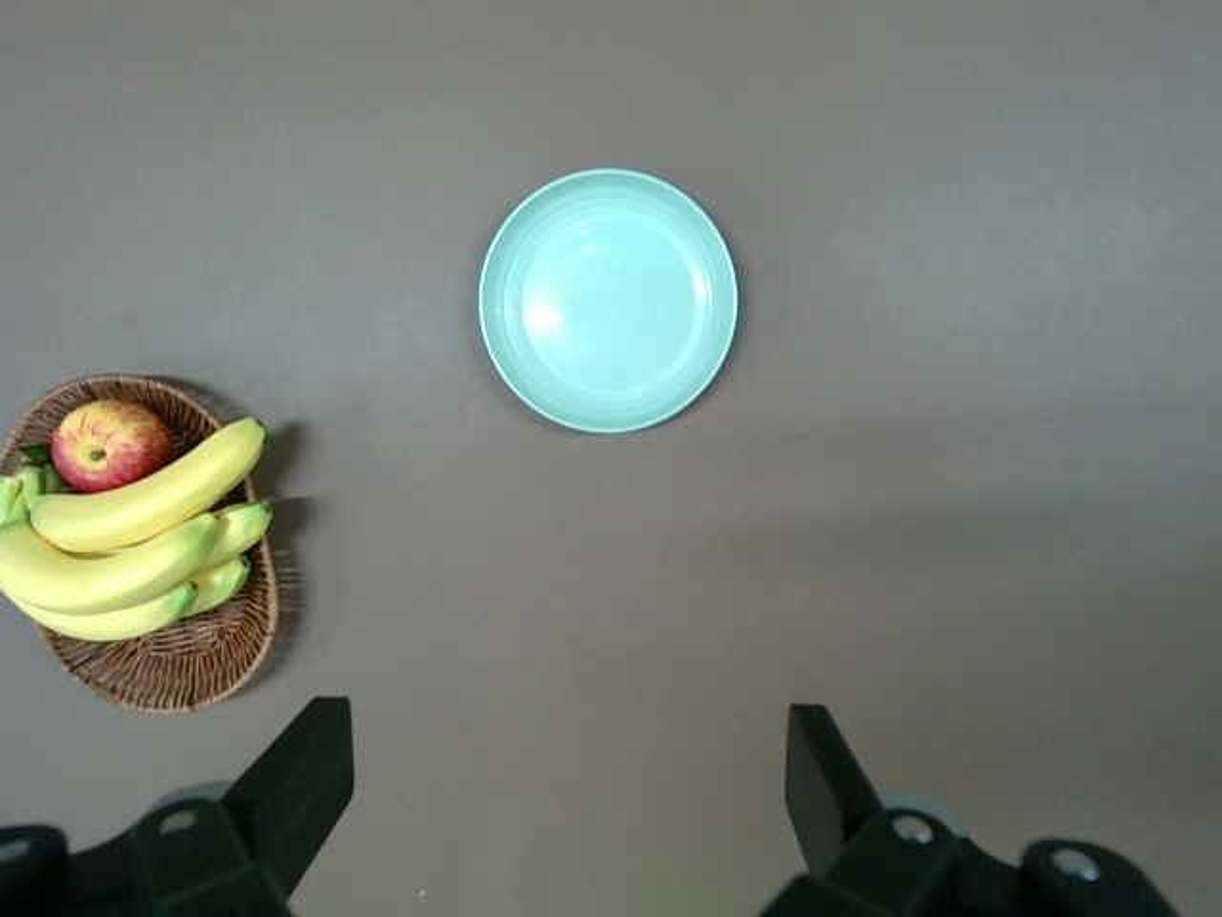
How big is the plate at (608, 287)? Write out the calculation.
True span ≈ 20.1 cm
Edge pixels: (608, 169), (608, 432)
Span in pixels = 432 - 169 = 263 px
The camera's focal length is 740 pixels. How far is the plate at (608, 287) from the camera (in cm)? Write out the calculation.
Depth = focal length · true span / span in pixels = 740 · 20.1 / 263 = 56.6 cm
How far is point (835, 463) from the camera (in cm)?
60.8
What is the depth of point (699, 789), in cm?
64.7
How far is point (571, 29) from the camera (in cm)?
56.5
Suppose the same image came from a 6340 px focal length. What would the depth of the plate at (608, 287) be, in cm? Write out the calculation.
Depth = focal length · true span / span in pixels = 6340 · 20.1 / 263 = 484.5 cm
